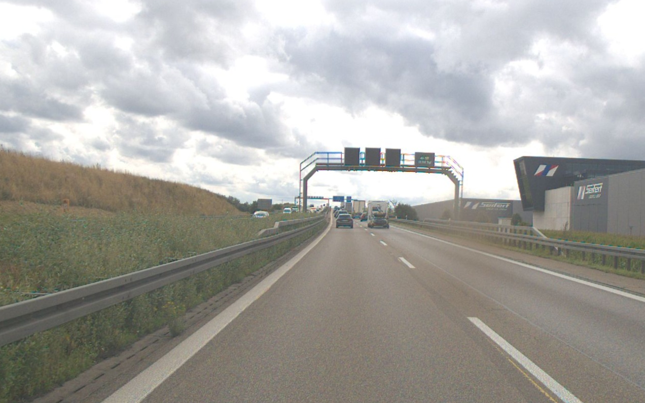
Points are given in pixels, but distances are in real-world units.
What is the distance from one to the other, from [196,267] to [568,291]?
8054 mm

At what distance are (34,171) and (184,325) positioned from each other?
2578 inches

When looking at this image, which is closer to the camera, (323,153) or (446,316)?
(446,316)

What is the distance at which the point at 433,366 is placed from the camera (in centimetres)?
852

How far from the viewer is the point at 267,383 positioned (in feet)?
25.2

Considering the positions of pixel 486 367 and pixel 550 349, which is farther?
pixel 550 349

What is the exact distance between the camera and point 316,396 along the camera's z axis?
7070 millimetres

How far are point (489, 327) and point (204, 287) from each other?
5.60 metres

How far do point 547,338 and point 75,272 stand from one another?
5.83m

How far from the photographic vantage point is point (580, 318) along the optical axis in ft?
41.7

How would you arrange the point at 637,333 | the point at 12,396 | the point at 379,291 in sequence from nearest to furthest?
the point at 12,396 → the point at 637,333 → the point at 379,291

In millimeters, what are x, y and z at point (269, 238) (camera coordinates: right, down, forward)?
(-1724, 1148, 26892)

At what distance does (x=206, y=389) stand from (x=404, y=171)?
219 ft

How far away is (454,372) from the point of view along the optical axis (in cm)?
810

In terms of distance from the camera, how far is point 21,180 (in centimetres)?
6637

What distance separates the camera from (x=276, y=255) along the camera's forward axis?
27662 mm

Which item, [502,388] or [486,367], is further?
[486,367]

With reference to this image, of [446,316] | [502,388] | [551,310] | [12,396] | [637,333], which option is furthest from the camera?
[551,310]

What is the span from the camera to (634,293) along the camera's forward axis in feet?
55.6

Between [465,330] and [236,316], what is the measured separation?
11.8ft

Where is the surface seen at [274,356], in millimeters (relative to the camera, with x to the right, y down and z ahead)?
(-532, 1637, 9122)

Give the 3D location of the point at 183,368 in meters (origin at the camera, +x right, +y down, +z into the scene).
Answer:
(-1.41, 1.62, 8.43)

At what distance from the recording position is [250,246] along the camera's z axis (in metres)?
20.8
